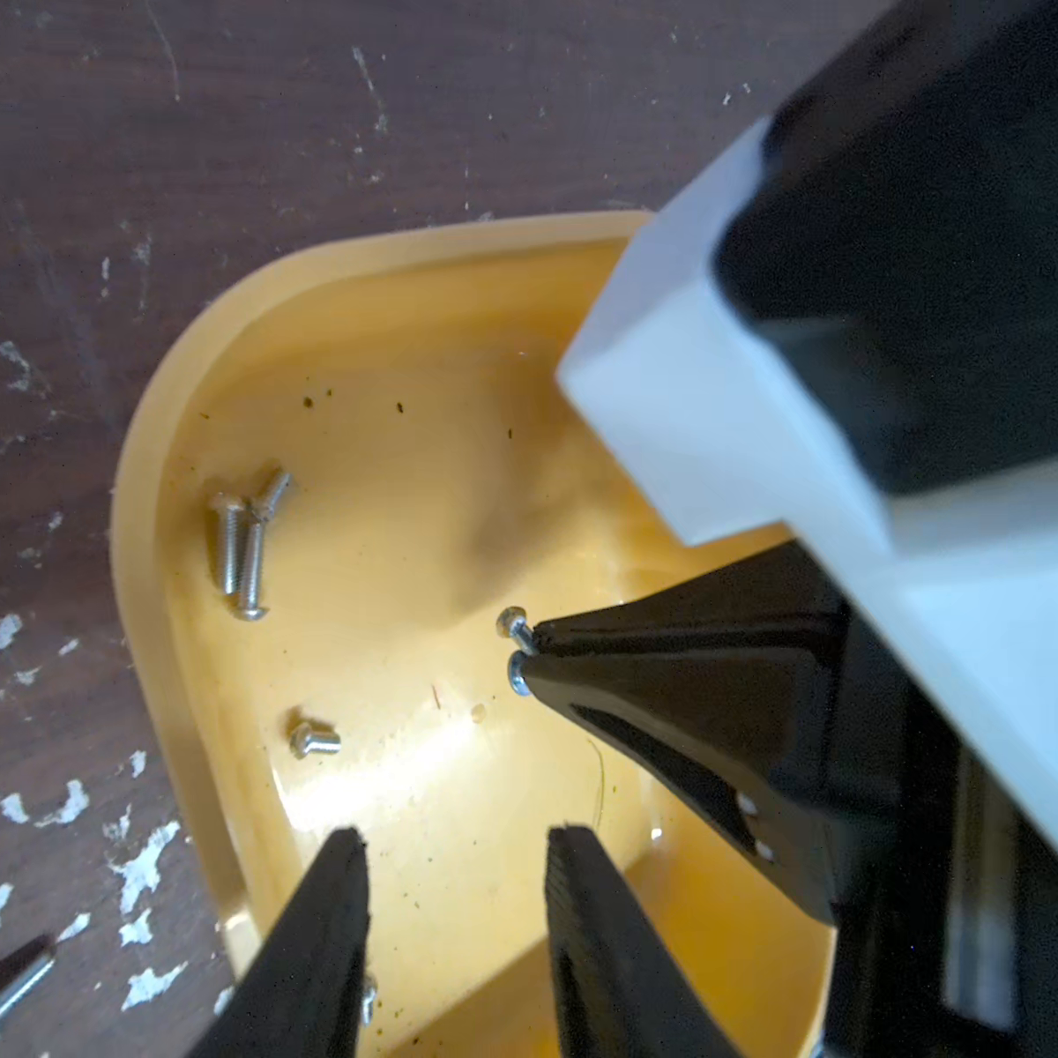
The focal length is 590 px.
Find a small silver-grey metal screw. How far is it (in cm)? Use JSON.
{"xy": [246, 607], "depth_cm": 15.5}
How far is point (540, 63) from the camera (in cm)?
19.5
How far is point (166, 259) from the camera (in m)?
0.146
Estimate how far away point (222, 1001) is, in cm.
16.4
